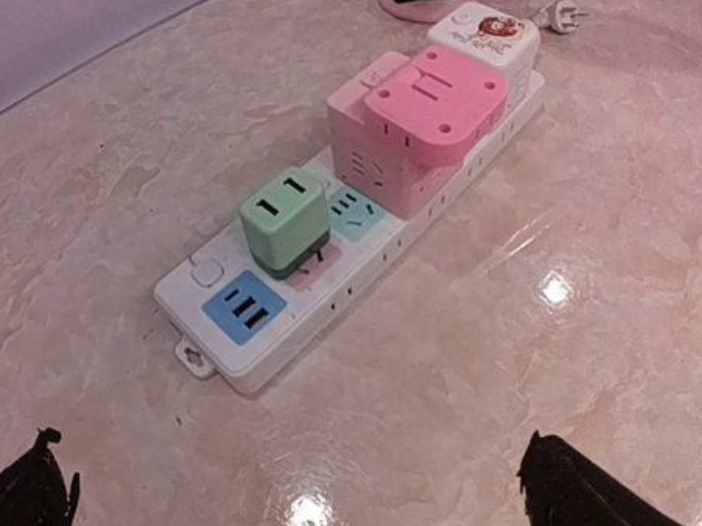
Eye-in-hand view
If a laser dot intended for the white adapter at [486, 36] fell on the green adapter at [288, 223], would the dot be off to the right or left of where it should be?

left

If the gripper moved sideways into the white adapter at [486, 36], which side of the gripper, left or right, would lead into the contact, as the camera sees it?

right

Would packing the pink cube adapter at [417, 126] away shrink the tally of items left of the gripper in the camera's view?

no

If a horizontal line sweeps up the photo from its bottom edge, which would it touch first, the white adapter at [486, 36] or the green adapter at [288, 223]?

the green adapter

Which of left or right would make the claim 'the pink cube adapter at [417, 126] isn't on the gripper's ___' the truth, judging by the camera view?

left

